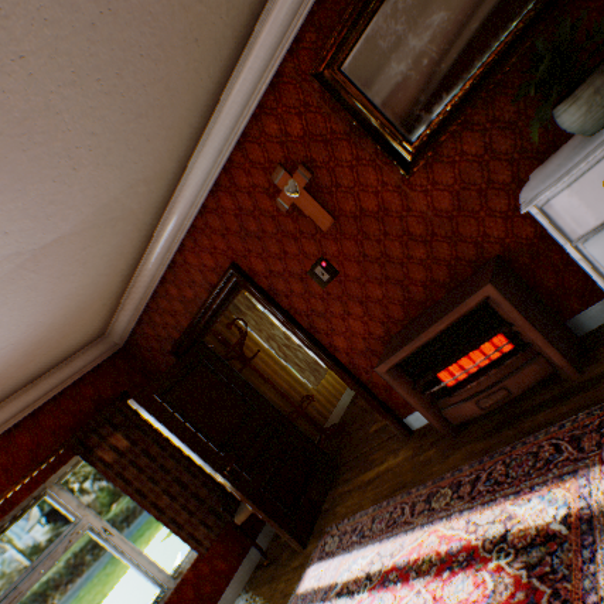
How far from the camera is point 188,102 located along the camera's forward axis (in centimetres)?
334

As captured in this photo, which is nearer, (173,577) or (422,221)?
(422,221)

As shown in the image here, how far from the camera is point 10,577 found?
57940mm

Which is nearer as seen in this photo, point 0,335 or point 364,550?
point 364,550

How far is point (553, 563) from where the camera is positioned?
6.23ft

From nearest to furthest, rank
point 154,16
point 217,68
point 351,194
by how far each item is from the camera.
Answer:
point 154,16, point 217,68, point 351,194

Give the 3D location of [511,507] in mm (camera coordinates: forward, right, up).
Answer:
(2396, 1198, -1174)

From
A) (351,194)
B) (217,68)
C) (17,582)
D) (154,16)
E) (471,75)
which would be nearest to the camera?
(154,16)

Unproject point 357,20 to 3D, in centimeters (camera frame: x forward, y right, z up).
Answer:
(306, 37, 177)

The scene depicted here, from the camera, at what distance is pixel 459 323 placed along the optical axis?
321 cm

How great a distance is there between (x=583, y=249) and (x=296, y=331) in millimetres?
2652

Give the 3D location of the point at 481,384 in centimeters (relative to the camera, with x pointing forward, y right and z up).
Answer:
(326, 136, -62)

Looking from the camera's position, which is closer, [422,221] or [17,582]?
[422,221]

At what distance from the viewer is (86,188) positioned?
3135mm

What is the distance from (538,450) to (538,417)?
368mm

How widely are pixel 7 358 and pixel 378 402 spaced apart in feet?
11.0

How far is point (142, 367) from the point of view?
5877mm

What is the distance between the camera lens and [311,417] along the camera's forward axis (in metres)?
6.20

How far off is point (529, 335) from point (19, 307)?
146 inches

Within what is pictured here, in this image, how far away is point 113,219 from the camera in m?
3.75

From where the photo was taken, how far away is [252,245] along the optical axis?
4.27 metres

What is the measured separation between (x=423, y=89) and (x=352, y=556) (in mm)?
3449

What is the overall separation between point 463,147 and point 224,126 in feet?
6.09
